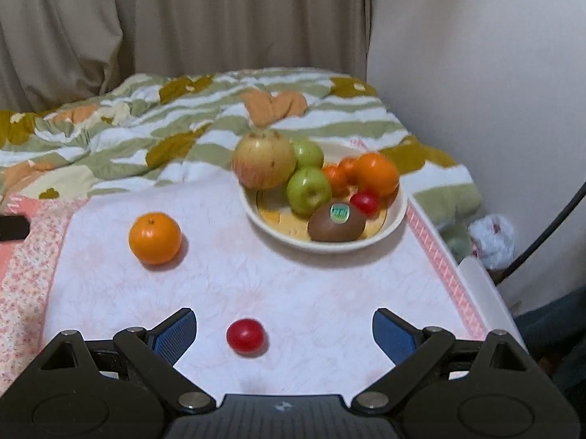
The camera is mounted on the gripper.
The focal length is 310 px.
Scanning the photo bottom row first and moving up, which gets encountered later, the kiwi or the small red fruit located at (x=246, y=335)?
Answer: The kiwi
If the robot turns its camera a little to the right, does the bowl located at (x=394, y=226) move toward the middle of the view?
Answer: Yes
